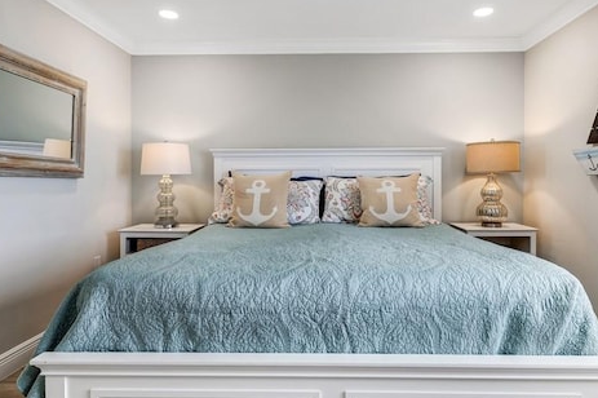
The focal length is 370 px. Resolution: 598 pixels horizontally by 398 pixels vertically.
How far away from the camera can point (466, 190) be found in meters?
3.22

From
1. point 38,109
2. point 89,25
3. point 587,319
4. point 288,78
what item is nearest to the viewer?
point 587,319

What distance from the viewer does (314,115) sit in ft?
10.8

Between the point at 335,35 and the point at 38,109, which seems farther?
the point at 335,35

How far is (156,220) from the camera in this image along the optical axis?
3093 mm

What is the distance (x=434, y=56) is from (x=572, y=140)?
1307 millimetres

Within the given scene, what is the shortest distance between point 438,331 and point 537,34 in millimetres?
2788

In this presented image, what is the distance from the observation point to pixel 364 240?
6.36 feet

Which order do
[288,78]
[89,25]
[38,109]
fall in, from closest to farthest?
[38,109], [89,25], [288,78]

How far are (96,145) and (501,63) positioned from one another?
11.4ft

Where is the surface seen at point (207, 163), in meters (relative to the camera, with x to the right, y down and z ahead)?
(-0.82, -0.33, 3.38)

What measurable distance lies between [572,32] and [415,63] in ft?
3.80

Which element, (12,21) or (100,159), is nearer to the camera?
(12,21)

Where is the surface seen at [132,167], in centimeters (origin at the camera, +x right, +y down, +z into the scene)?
(-151, -30, 344)

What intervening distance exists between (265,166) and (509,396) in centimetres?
242

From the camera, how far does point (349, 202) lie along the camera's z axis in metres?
2.82

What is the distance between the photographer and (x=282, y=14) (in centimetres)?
268

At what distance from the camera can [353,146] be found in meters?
3.26

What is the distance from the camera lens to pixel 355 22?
279 centimetres

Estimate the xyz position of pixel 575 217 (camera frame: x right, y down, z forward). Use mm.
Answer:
(1980, 131, 2534)

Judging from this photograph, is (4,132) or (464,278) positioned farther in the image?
(4,132)

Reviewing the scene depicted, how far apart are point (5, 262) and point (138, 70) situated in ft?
6.41

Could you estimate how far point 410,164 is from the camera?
10.4ft
